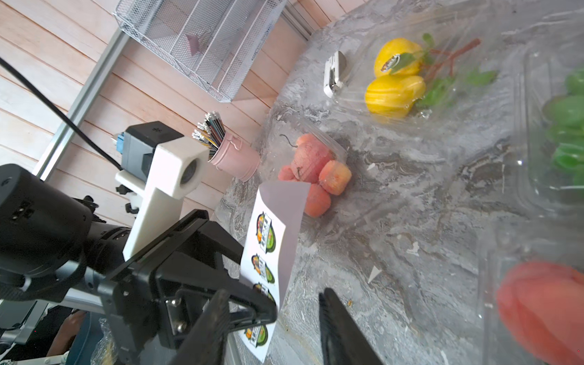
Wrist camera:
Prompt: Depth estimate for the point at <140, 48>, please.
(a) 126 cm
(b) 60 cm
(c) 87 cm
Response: (b)

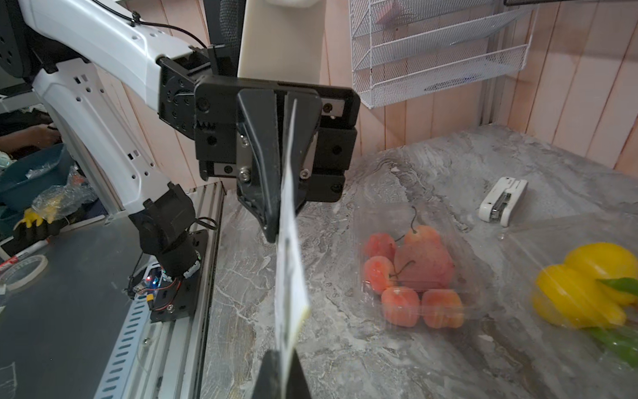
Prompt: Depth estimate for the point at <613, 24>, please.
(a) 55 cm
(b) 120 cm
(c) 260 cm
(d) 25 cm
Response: (a)

